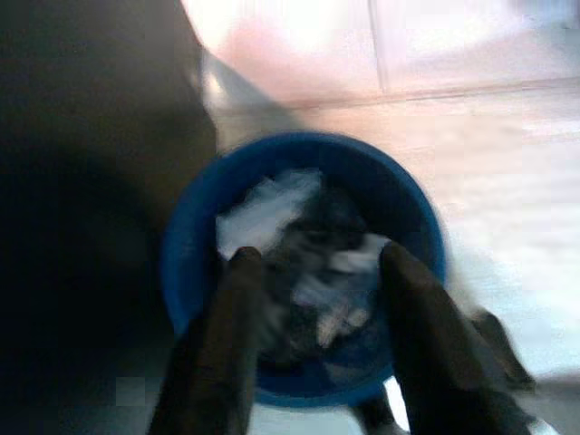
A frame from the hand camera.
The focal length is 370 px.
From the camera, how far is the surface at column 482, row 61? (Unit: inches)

It's 26.7 in away.

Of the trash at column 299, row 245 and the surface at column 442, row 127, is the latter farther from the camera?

Yes

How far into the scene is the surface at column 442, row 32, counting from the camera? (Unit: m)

Around 0.687 m.

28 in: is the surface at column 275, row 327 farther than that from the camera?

No

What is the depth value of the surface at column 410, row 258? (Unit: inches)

Roughly 3.5 in.

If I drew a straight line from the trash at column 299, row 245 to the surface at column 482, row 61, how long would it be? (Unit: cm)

Roughly 53.3 cm.

